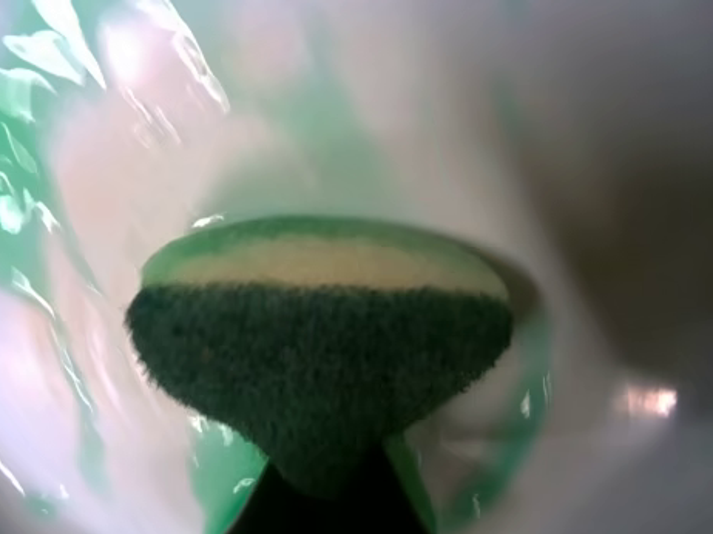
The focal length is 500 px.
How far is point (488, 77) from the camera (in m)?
0.08
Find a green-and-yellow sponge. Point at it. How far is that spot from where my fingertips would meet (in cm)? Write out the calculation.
Where the fingertips would meet: at (328, 456), depth ~ 9.5 cm
Green-and-yellow sponge: at (324, 363), depth ~ 7.5 cm
Forward = object depth - fingertip depth = 7.5 - 9.5 = -2.0 cm
Right of the fingertips ~ 0.0 cm
Down from the fingertips ~ -2.1 cm
Total distance = sqrt(forward**2 + right**2 + down**2) = sqrt((-2.0)**2 + 0.0**2 + (-2.1)**2) = 2.9 cm
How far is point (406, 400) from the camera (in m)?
0.08
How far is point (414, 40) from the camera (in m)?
0.07
